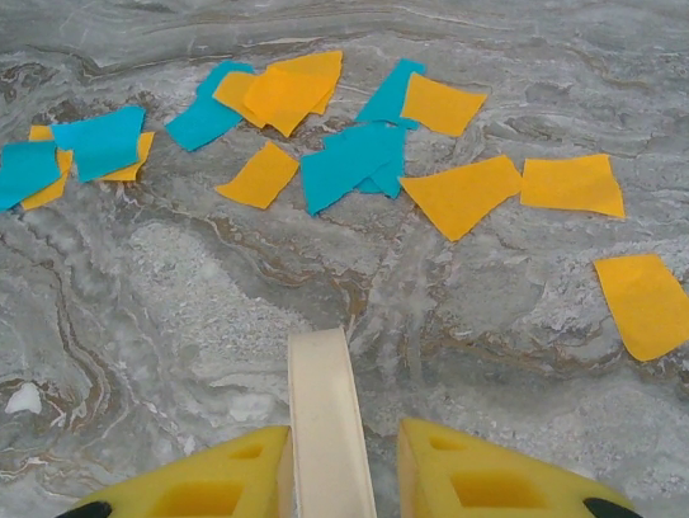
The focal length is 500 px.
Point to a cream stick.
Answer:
(325, 411)

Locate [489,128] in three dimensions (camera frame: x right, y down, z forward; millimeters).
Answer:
(103, -92, 352)

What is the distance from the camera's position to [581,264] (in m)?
0.295

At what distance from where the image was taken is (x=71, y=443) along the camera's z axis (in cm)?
26.7

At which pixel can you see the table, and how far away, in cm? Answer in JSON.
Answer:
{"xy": [188, 286], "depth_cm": 30.9}

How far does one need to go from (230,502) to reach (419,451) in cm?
2.9

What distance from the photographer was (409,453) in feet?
0.264

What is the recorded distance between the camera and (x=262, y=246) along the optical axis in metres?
0.319

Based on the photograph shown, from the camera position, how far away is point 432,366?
0.272m

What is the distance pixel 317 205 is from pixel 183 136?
4.93 inches

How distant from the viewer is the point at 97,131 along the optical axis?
15.01 inches

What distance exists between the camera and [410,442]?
0.081 meters

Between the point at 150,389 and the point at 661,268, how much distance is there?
30.3cm

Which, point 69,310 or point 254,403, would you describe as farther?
point 69,310

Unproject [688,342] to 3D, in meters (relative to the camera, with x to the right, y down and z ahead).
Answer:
(0.186, 0.045, 0.267)

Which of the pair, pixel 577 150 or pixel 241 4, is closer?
pixel 577 150

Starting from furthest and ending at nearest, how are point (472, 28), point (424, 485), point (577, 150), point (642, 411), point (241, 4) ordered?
point (241, 4) > point (472, 28) > point (577, 150) > point (642, 411) > point (424, 485)

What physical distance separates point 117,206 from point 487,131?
26.6cm

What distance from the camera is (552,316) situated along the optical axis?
28.0 cm
